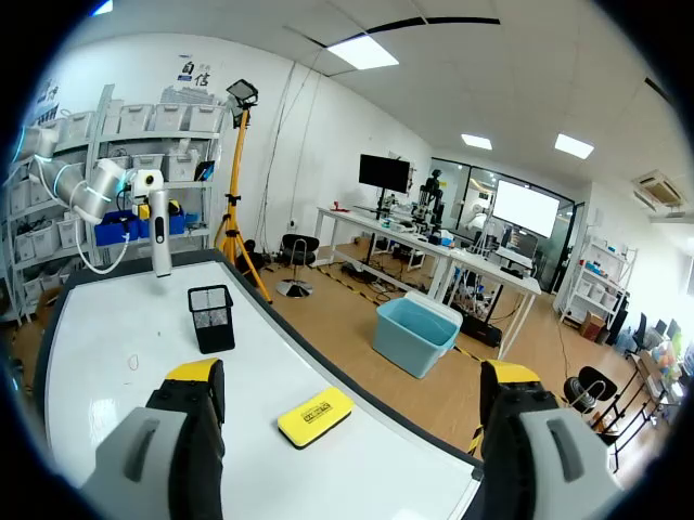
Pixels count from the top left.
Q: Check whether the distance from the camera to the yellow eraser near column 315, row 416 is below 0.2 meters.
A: Nope
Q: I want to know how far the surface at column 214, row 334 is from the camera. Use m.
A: 0.33 meters
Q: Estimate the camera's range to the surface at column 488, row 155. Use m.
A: 4.24 meters
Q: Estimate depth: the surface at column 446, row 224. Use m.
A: 5.56 meters
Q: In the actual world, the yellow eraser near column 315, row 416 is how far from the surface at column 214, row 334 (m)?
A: 0.22 meters
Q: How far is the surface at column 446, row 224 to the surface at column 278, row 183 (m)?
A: 4.48 meters
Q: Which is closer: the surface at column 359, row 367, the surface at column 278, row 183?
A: The surface at column 359, row 367
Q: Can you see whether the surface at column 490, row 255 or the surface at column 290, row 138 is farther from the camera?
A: The surface at column 290, row 138
